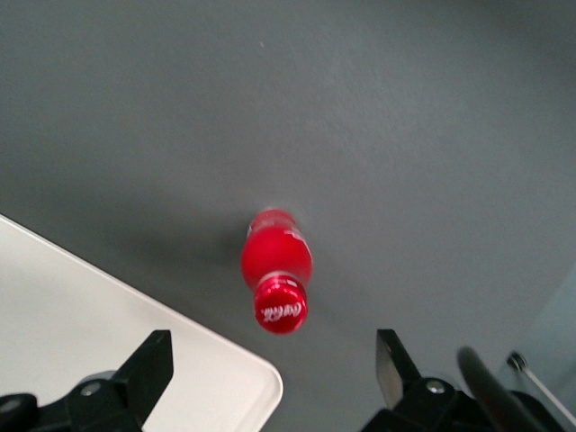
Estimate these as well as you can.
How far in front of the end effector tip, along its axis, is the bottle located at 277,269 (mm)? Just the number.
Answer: 42
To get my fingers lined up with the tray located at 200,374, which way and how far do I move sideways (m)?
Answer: 0.087 to the left
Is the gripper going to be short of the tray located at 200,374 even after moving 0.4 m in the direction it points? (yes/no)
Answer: No.
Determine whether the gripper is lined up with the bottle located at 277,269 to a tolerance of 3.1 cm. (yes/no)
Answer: Yes.
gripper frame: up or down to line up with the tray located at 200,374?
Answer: down
